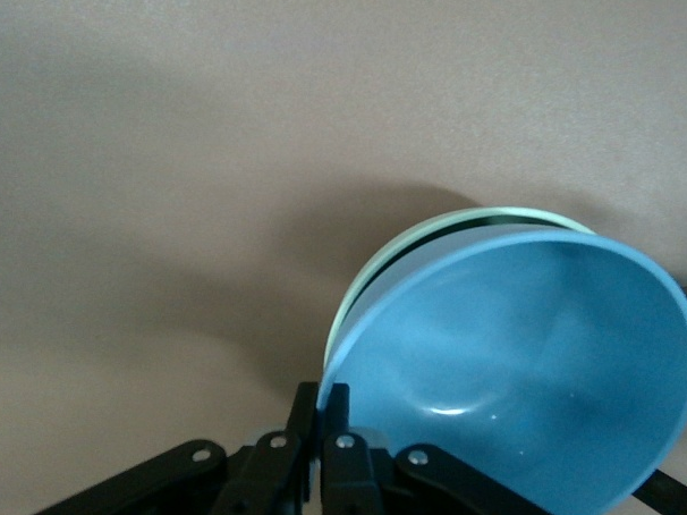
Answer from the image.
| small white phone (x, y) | Not in the image. |
